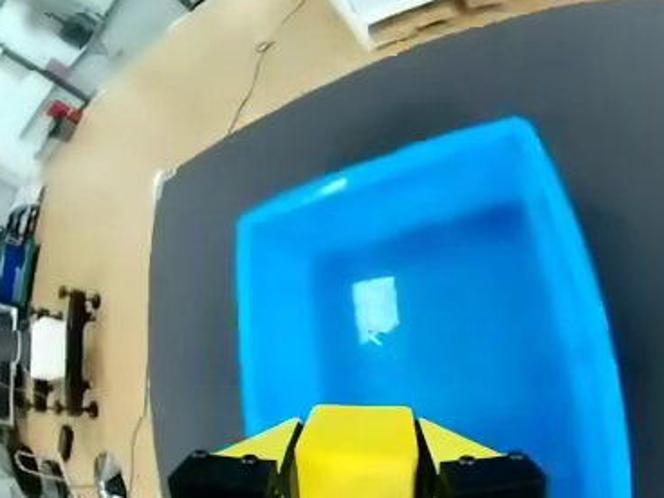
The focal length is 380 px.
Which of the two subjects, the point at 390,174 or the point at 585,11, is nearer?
the point at 390,174

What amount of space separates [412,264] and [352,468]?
15.7cm

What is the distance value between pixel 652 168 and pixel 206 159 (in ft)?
1.261

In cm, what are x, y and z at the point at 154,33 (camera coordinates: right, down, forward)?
(-156.2, -189.9, 266.7)

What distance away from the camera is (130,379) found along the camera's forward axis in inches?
56.59

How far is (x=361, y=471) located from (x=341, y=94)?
29.3cm

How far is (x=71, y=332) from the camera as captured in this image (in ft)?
5.077

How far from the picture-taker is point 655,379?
5.59 inches

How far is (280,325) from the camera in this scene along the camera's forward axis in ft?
0.727

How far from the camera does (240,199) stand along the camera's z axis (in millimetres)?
324

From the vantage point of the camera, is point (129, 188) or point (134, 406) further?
point (129, 188)

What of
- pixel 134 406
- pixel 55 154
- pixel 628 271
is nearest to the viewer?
pixel 628 271

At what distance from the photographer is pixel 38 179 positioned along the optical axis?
121.08 inches

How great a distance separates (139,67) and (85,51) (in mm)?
751

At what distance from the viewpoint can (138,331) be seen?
1.499 meters

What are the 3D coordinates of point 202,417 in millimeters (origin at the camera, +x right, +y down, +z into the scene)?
(-106, 133, 271)

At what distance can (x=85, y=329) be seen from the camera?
173.4 centimetres

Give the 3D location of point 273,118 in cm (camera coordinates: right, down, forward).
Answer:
(-5.6, -12.4, 34.2)

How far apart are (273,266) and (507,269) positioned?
5.57 inches

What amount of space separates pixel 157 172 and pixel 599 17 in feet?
6.366

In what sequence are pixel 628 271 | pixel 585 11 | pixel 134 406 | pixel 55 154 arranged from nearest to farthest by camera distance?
pixel 628 271 < pixel 585 11 < pixel 134 406 < pixel 55 154

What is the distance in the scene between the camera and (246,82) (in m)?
1.691

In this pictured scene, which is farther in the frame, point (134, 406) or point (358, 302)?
point (134, 406)
